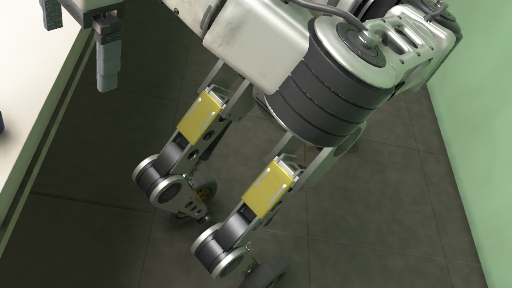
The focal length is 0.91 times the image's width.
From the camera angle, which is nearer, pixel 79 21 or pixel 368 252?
pixel 79 21

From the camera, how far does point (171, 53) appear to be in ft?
7.032

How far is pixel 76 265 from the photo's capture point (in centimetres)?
141.6

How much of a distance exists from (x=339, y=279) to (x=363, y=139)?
2.332 feet

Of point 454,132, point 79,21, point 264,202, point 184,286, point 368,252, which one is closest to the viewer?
point 79,21

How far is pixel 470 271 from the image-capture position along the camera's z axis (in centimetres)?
176.2

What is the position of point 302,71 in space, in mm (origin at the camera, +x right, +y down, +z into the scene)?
(34, -53, 344)

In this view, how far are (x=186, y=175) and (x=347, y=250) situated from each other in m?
0.733

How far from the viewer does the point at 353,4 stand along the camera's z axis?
1.977 ft

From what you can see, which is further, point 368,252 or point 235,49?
point 368,252

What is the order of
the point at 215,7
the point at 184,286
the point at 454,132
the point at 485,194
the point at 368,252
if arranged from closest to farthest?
the point at 215,7 < the point at 184,286 < the point at 368,252 < the point at 485,194 < the point at 454,132

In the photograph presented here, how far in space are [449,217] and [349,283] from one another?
0.590 meters

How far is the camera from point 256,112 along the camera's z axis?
2.031 m

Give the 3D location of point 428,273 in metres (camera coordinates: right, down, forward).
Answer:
(0.631, 0.473, 1.709)

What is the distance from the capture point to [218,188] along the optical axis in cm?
172.5

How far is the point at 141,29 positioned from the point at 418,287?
1.624 metres

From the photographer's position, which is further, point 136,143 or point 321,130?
point 136,143

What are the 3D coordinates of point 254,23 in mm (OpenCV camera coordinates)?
(-1, -88, 342)

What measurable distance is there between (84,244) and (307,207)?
2.611 feet

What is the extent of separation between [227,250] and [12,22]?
64.2 centimetres

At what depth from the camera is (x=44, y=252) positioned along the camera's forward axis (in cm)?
141.7

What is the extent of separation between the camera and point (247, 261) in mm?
1142

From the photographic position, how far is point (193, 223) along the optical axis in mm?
1606
